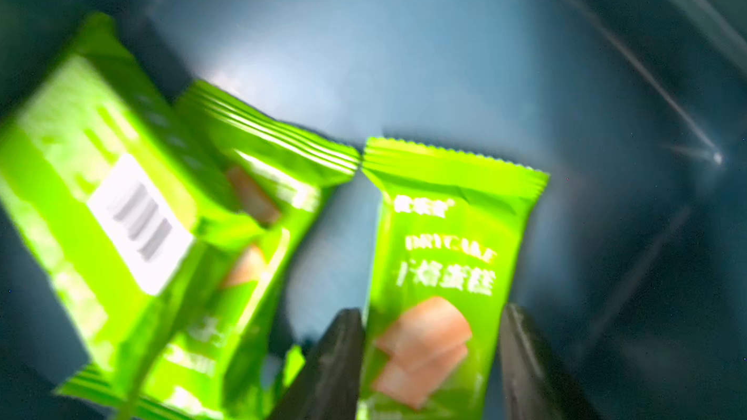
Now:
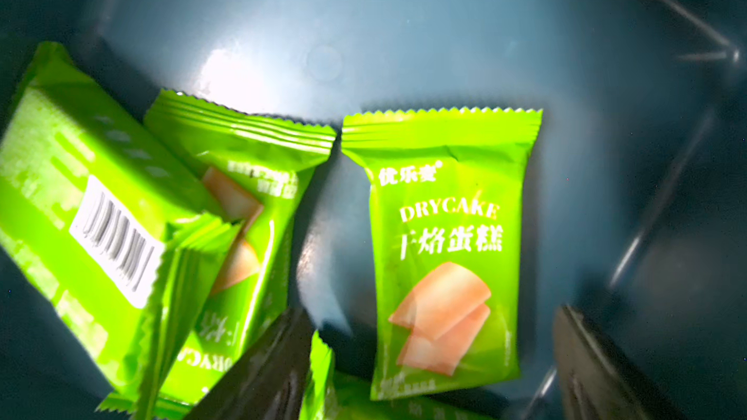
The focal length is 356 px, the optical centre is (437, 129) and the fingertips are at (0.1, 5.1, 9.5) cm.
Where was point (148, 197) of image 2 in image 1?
[186, 187]
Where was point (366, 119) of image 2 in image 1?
[390, 144]
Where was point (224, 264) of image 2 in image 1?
[233, 263]
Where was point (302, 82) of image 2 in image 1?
[330, 99]
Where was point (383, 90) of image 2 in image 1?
[402, 122]
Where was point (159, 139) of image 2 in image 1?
[190, 128]
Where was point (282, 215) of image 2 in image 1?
[297, 226]
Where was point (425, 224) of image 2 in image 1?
[425, 256]
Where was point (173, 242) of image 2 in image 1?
[203, 236]
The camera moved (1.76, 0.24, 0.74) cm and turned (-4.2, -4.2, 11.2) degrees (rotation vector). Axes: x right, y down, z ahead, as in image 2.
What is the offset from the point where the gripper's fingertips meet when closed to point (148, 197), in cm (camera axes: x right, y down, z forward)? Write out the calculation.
In image 1: (186, 187)
Lens distortion: small
With the camera's turn undone = (186, 187) rotated by (4.2, 4.2, -11.2) degrees = (238, 201)
Disparity in x = 238 - 148 = 90 px
Pixels from centre = 238 - 437 = -199 px
Depth = (focal length · move right - pixels from centre · move ahead) / disparity = (356 · 1.76 - (-199) · 0.74) / 90 = (626.56 - (-147.26)) / 90 = 773.82 / 90 = 8.6 cm
Right of the camera = (x - centre x) · depth / focal length = (148 - 437) · 8.6 / 356 = -7.0 cm
Down from the camera = (y - centre y) · depth / focal length = (197 - 129) · 8.6 / 356 = 1.6 cm
Offset = (right, down, depth) - fingertips = (-7.0, 1.6, 8.6) - (0.1, 5.1, 9.5) = (-7.1, -3.5, -0.9) cm
Would the fingertips close on that exact spot? no
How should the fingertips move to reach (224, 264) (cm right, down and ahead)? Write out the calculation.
In image 1: (233, 263)
Lens distortion: small
With the camera's turn undone = (233, 263) rotated by (4.2, 4.2, -11.2) degrees = (296, 262)
Disparity in x = 296 - 224 = 72 px
Pixels from centre = 296 - 437 = -141 px
Depth = (focal length · move right - pixels from centre · move ahead) / disparity = (356 · 1.76 - (-141) · 0.74) / 72 = (626.56 - (-104.34)) / 72 = 730.9 / 72 = 10.2 cm
Right of the camera ≈ -6.1 cm
Down from the camera ≈ 3.6 cm
Offset = (right, down, depth) - fingertips = (-6.1, 3.6, 10.2) - (0.1, 5.1, 9.5) = (-6.2, -1.5, 0.7) cm
Would the fingertips close on that exact spot? no
